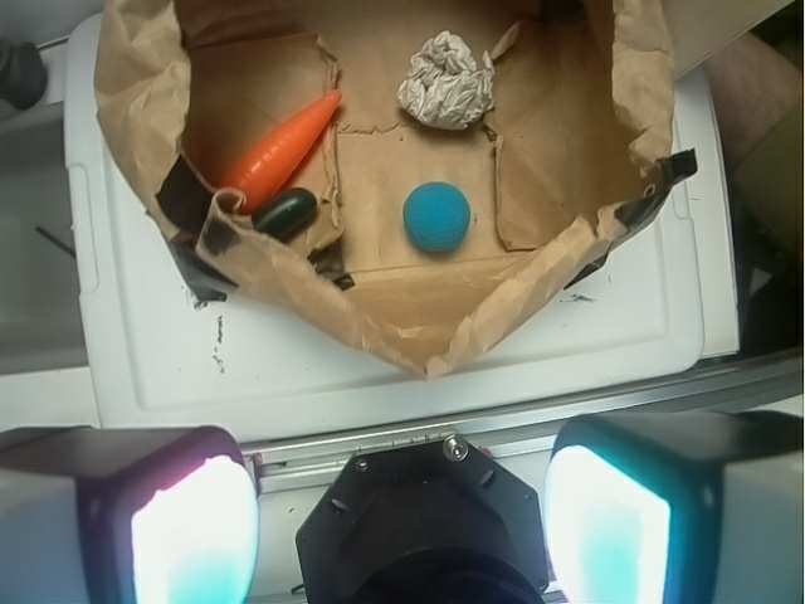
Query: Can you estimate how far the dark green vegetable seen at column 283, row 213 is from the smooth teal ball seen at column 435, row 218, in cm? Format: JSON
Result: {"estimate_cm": 9.0}
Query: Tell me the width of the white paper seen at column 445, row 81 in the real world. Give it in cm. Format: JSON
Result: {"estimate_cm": 5.7}
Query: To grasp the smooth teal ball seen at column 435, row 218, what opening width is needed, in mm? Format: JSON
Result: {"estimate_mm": 39}
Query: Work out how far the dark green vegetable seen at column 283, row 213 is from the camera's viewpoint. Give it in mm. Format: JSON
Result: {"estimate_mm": 246}
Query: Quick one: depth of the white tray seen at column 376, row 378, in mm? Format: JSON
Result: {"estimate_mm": 268}
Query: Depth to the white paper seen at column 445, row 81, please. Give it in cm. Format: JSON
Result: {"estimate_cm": 23.4}
